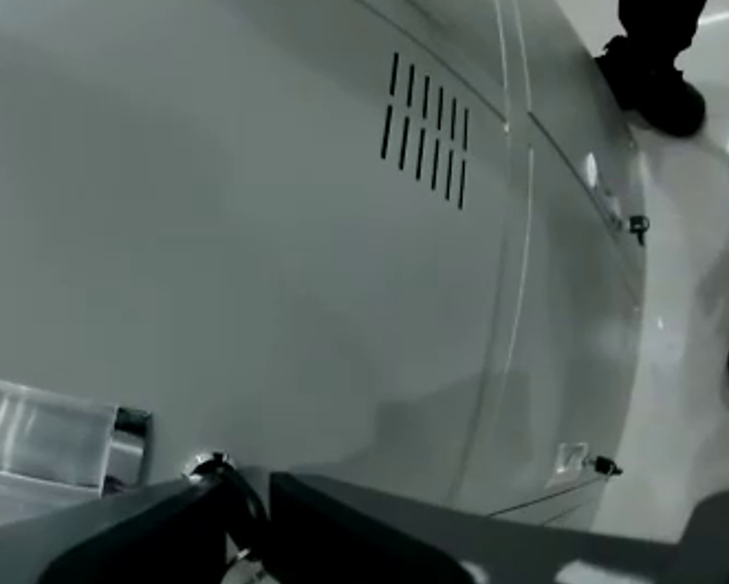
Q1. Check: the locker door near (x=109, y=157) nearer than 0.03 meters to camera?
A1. no

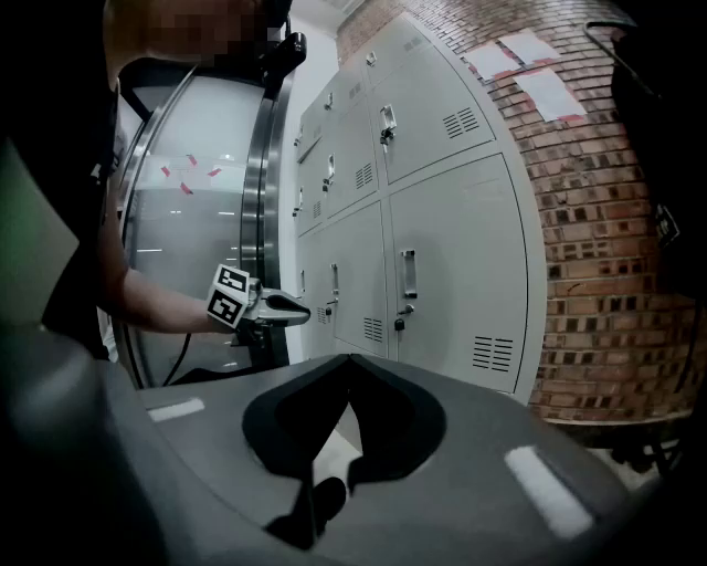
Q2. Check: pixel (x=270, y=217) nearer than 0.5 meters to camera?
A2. no

